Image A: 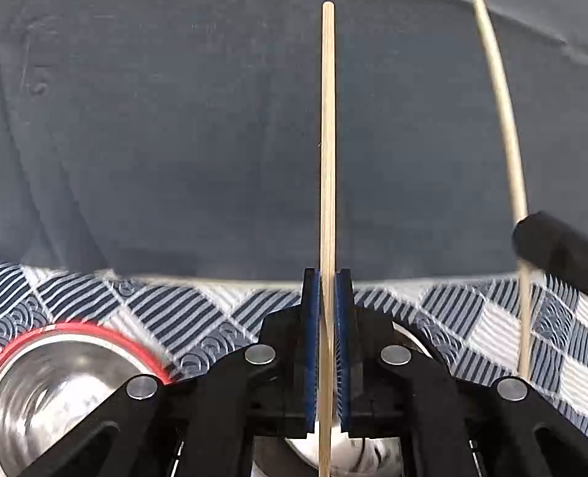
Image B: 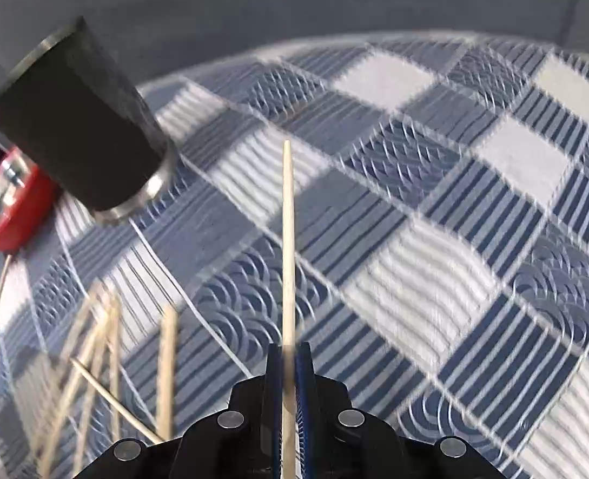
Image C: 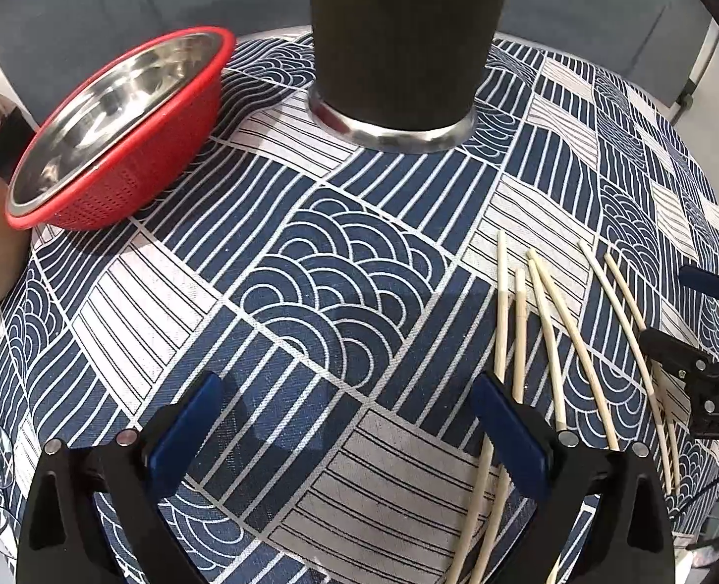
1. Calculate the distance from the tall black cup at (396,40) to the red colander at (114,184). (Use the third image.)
0.144 m
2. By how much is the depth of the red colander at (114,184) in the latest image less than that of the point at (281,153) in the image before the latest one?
0.169 m
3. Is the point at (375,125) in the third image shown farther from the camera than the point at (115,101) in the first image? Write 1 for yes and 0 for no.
0
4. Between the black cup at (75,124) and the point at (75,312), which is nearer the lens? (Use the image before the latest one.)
The black cup at (75,124)
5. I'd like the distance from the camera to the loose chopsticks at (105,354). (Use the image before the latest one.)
0.217 m
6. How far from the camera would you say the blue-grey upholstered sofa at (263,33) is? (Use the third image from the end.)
0.192 m
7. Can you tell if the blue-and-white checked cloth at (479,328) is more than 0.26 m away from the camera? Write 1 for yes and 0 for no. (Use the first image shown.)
1
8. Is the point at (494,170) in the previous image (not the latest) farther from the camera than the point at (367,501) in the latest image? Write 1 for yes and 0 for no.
1
